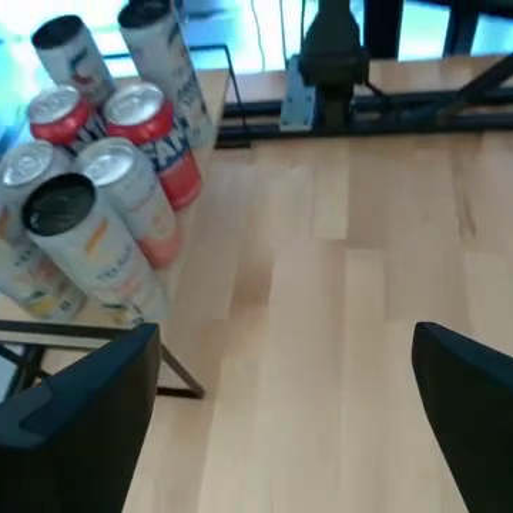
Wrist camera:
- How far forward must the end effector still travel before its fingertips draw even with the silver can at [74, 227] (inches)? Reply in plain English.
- The along-axis distance from the fingertips to the silver can at [74, 227] works out to 7.5 inches.
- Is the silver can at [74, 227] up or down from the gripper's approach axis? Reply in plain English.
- In the gripper frame, the vertical direction toward the silver can at [74, 227] is down.
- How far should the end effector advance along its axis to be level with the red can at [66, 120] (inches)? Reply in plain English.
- The approach-axis offset between the TCP and the red can at [66, 120] is 13.7 inches.
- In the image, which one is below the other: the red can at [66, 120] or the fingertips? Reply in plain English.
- In the image, the fingertips are below the red can at [66, 120].
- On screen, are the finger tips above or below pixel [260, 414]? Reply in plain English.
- In the picture, the finger tips are above pixel [260, 414].
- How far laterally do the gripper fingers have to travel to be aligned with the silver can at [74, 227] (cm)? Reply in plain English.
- I need to move sideways to line up with the silver can at [74, 227], and the move is 11.7 centimetres to the left.
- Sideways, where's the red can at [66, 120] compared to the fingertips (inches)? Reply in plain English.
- Compared with the fingertips, the red can at [66, 120] sits off to the side by 6.8 inches to the left.
